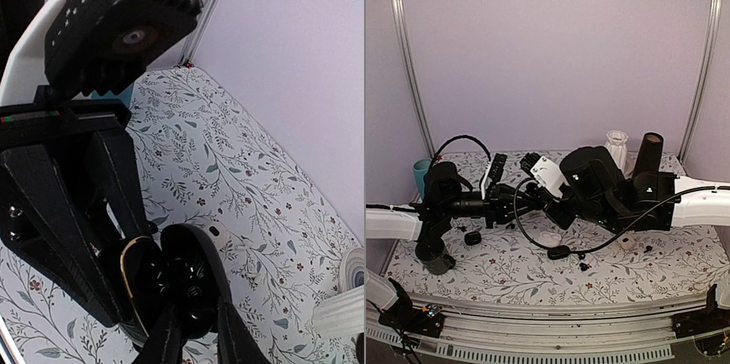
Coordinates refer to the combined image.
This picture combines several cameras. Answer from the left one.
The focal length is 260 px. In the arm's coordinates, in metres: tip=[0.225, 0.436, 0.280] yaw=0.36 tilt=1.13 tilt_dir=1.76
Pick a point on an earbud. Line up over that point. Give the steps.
Earbud: at (196, 316)
Spot straight below the gripper: (130, 338)
Error right in the picture ≈ -0.003 m
Error up in the picture ≈ -0.003 m
Picture right, in the arm's axes = (cos(yaw), sin(yaw)) = (cos(0.36), sin(0.36)) = (0.936, 0.352)
Picture up, in the arm's axes = (-sin(yaw), cos(yaw)) = (-0.352, 0.936)
Move = error right × picture right + error up × picture up = -0.003 × (0.936, 0.352) + (-0.003) × (-0.352, 0.936) = (-0.002, -0.004) m
New position = tip + move = (0.225, 0.436) + (-0.002, -0.004) = (0.223, 0.432) m
Distance to move = √((-0.002)² + (-0.004)²) = 0.004 m
Lined up to begin with (within 0.02 m)? 0.004 < 0.02, so yes
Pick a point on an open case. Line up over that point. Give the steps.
Open case: at (141, 281)
Spot straight below the gripper: (130, 338)
Error right in the picture ≈ -0.024 m, after correcting for the viewing angle (in raw pixels, the point is right of the landing spot)
Error up in the picture ≈ 0.009 m
Picture right, in the arm's axes = (cos(yaw), sin(yaw)) = (cos(0.36), sin(0.36)) = (0.936, 0.352)
Picture up, in the arm's axes = (-sin(yaw), cos(yaw)) = (-0.352, 0.936)
Move = error right × picture right + error up × picture up = -0.024 × (0.936, 0.352) + 0.009 × (-0.352, 0.936) = (-0.026, 0.000) m
New position = tip + move = (0.225, 0.436) + (-0.026, 0.000) = (0.199, 0.436) m
Distance to move = √((-0.026)² + 0.000²) = 0.026 m
Lined up to begin with (within 0.02 m)? 0.026 ≥ 0.02, so no
